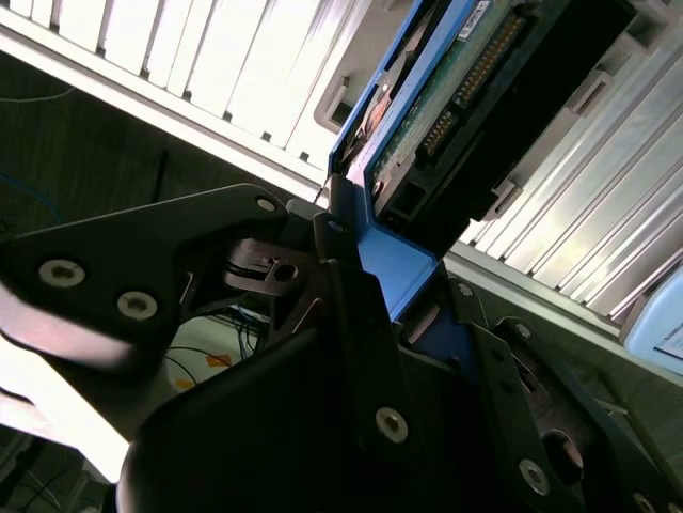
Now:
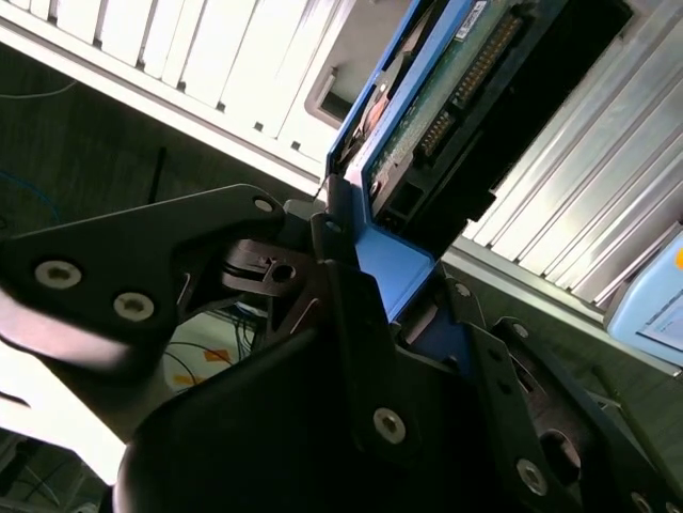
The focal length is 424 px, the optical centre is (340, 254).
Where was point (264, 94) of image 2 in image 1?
[271, 104]
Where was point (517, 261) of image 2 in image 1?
[530, 274]
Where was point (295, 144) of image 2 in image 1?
[303, 155]
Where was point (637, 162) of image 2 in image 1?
[657, 174]
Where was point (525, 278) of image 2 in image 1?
[538, 291]
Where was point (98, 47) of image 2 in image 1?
[101, 55]
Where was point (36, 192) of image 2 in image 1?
[38, 197]
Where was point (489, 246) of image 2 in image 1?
[502, 259]
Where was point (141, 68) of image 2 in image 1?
[145, 77]
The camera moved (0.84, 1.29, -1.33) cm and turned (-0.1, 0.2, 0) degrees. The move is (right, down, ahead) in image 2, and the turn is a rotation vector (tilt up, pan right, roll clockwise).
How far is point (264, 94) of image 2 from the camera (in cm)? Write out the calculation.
In image 1: (271, 104)
Lens distortion: small
Corrected for the turn = (271, 104) rotated by (0.1, -0.2, 0) degrees = (269, 103)
Disparity in y = 103 - 94 = 9 px, too small to triangulate
Depth by eye: about 39.9 cm
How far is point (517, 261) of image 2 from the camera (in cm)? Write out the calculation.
In image 1: (530, 274)
Lens distortion: small
Corrected for the turn = (530, 274) rotated by (0.1, -0.2, 0) degrees = (528, 273)
Disparity in y = 273 - 261 = 12 px
Pixels from centre = 273 - 254 = 19 px
Depth = (focal length * move down - pixels from centre * move ahead) / disparity = (424 * 1.29 - 19 * (-1.33)) / 12 = (546.96 - (-25.27)) / 12 = 572.23 / 12 = 47.7 cm
